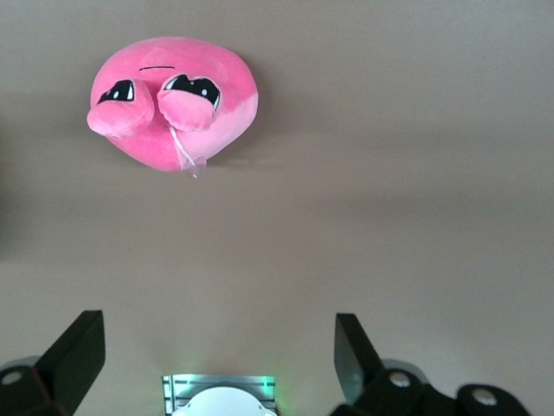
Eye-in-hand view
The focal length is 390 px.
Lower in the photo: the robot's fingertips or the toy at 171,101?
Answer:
the robot's fingertips
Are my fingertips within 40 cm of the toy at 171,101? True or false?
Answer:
true
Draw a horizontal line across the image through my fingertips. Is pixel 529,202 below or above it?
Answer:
above
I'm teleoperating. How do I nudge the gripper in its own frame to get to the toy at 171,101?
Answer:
5.3 cm left, 10.5 cm up, 18.1 cm forward
